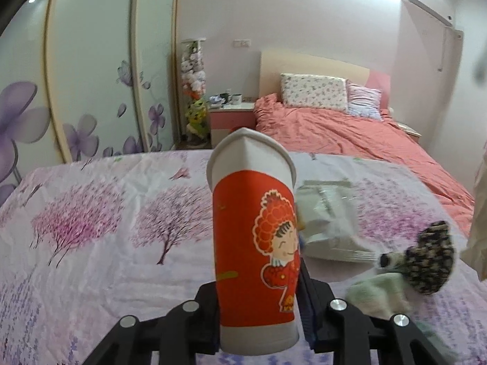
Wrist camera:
The tall red paper cup has a width of 0.032 m.
When the tall red paper cup and the silver snack bag are compared by distance to the camera, the closer is the tall red paper cup.
The actual distance between the flowery sheet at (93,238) and the tall red paper cup at (254,238) is close to 0.283 m.
Straight-line distance, the pale green sock at (378,294) to the silver snack bag at (327,224): 0.091 m.
